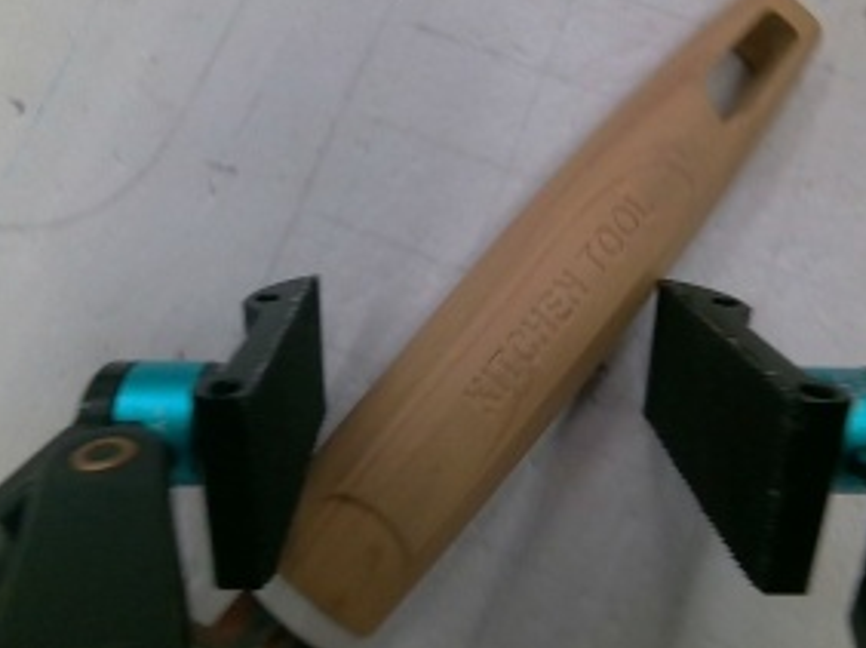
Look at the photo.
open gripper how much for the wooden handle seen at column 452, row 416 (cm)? About 2.3 centimeters, judging by the image.
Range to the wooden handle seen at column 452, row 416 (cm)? Estimated at 8.4 centimeters.
